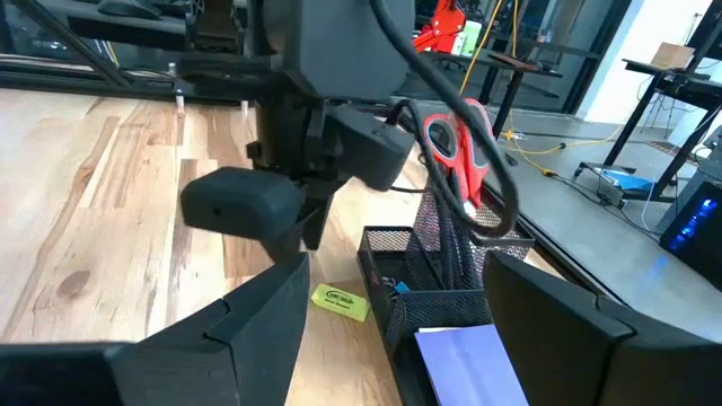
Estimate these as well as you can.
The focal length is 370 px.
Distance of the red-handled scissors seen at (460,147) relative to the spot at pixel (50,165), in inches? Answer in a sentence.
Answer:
The spot at pixel (50,165) and the red-handled scissors seen at (460,147) are 17.5 in apart.
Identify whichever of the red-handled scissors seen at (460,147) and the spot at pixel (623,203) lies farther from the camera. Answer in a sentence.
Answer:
Comparing how far the red-handled scissors seen at (460,147) and the spot at pixel (623,203) are from the camera, the farther is the spot at pixel (623,203).
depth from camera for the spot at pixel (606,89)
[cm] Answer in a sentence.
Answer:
The estimated depth of the spot at pixel (606,89) from the camera is 493.6 cm.
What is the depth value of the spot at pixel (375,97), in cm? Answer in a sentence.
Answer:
Relative to the camera, the spot at pixel (375,97) sits at a depth of 19.6 cm.
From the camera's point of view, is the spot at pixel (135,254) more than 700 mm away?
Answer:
No
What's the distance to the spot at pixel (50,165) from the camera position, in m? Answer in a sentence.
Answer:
The spot at pixel (50,165) sits 0.405 m from the camera.
